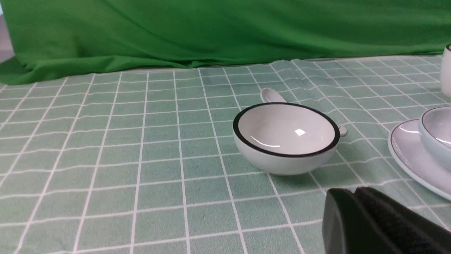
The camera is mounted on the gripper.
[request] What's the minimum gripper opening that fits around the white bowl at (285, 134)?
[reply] 10.7 centimetres
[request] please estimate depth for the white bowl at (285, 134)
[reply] 37.6 centimetres
